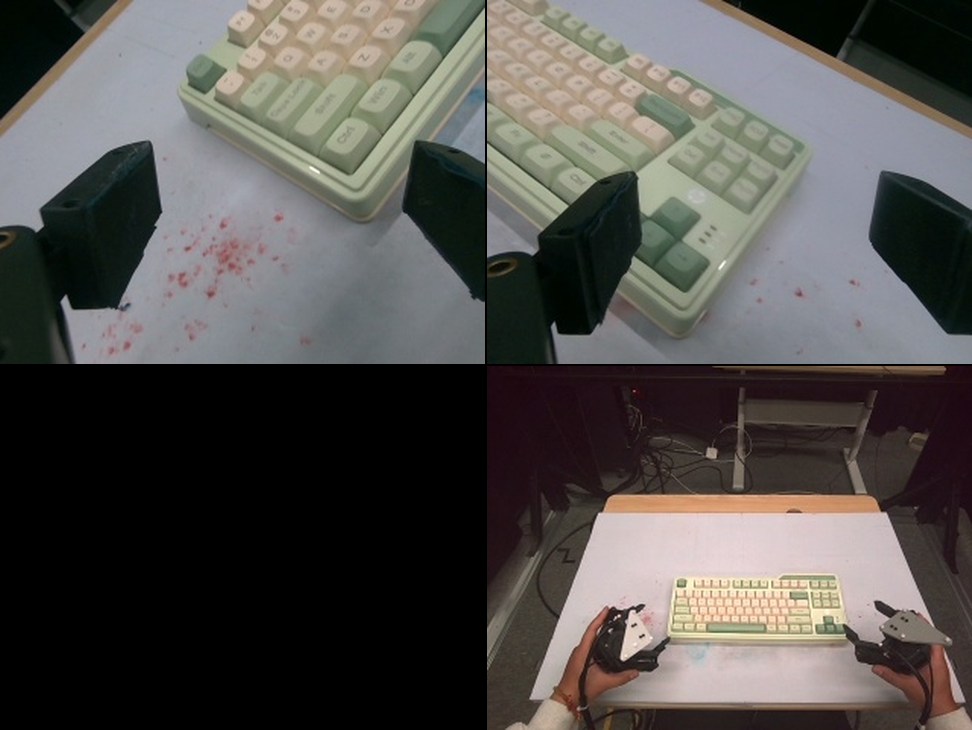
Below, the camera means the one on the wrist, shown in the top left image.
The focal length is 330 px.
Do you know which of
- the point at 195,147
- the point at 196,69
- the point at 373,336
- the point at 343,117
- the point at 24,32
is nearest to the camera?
the point at 373,336

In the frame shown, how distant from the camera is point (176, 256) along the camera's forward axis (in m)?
0.18

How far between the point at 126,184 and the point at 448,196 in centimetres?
8.2

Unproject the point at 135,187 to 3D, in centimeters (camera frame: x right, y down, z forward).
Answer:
(-2.8, 0.1, 9.0)

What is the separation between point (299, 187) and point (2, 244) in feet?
0.42

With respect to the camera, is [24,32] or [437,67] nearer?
[437,67]

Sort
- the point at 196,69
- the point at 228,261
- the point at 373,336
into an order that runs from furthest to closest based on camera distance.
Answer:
the point at 196,69 → the point at 228,261 → the point at 373,336

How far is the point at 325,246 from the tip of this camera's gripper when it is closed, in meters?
0.06

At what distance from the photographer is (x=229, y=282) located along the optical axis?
163 mm

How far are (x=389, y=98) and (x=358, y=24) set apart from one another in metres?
0.05

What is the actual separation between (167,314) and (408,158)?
13.9 centimetres

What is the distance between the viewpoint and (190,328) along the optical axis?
0.528ft

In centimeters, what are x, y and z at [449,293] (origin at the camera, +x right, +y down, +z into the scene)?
(7.8, 4.2, 11.8)

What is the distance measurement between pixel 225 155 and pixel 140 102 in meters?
0.12

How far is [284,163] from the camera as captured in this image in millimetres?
158

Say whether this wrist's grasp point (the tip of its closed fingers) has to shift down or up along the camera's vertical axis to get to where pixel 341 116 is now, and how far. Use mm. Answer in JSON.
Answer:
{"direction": "up", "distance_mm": 25}

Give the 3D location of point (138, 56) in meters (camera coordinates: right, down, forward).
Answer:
(-0.098, -0.119, 0.320)

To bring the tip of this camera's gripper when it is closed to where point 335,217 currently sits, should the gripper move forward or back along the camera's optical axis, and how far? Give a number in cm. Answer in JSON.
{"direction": "forward", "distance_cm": 4.6}

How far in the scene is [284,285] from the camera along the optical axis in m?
0.15

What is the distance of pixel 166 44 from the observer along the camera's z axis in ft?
1.01

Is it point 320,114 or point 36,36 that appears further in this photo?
point 36,36

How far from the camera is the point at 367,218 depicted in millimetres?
142

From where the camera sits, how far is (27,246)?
6.8 centimetres

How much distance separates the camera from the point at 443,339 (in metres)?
0.11

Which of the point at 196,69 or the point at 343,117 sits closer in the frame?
the point at 343,117

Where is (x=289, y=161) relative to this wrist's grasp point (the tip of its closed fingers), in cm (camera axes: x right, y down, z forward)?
(1.0, -0.5, 4.6)

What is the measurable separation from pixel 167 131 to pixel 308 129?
130 millimetres
